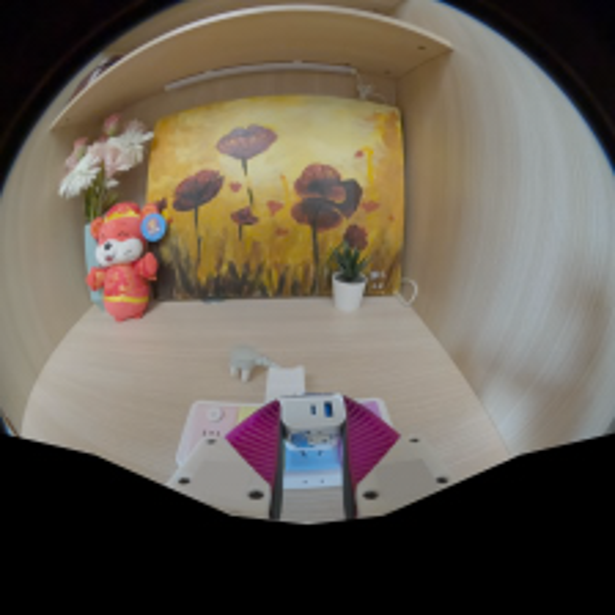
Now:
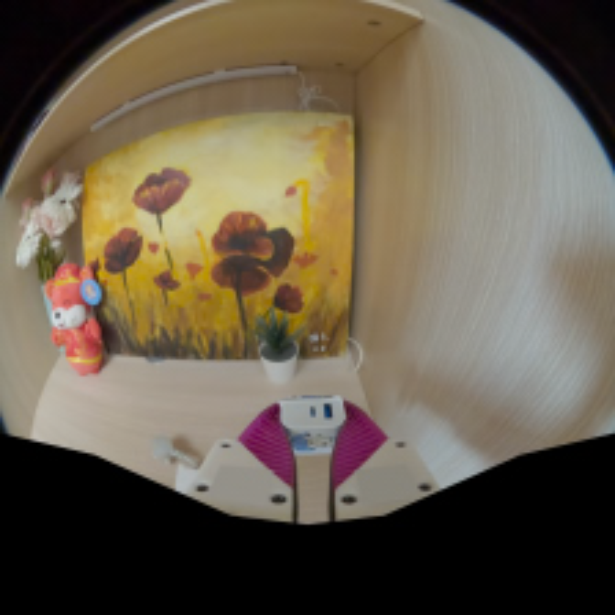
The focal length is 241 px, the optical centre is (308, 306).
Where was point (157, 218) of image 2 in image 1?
[243, 162]
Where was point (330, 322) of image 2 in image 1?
[388, 261]
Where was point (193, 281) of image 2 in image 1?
[273, 217]
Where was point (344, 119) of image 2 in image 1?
[393, 110]
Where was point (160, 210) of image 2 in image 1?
[246, 156]
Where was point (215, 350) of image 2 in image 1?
[284, 284]
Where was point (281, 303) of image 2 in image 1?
[350, 240]
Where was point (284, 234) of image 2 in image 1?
[354, 185]
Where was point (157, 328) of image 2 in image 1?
[225, 263]
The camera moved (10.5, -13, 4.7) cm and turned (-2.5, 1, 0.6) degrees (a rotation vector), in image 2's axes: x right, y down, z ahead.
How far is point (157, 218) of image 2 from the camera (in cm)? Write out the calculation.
Match in image 1: (243, 162)
Lens distortion: too large to triangulate
Estimated depth ~ 29.3 cm
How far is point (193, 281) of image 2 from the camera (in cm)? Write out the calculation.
Match in image 1: (273, 217)
Lens distortion: too large to triangulate
Estimated depth ~ 33.6 cm
